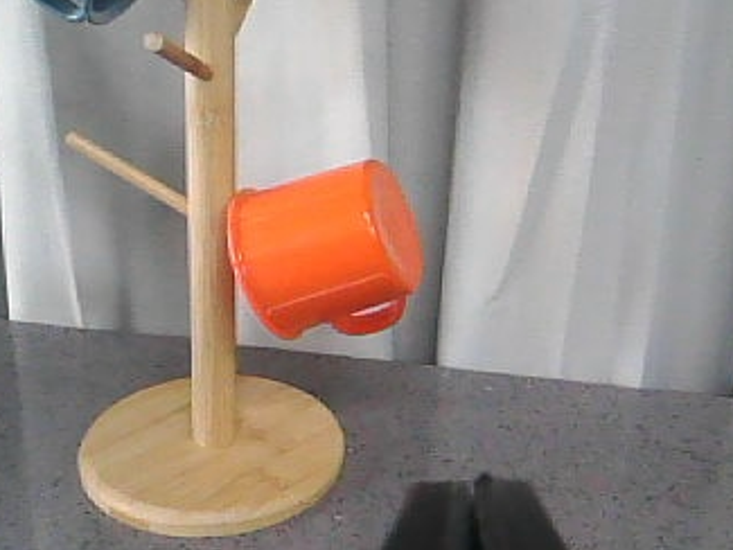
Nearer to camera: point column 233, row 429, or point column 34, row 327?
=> Point column 233, row 429.
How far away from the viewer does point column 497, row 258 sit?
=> About 64.4 centimetres.
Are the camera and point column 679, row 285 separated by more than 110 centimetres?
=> No.
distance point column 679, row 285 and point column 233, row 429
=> About 27.5 centimetres.
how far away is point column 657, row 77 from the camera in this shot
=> About 58.8 centimetres.
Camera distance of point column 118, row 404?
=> About 61.2 centimetres.
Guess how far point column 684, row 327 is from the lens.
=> About 66.7 centimetres.
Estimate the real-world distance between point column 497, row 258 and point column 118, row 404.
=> About 22.6 centimetres.
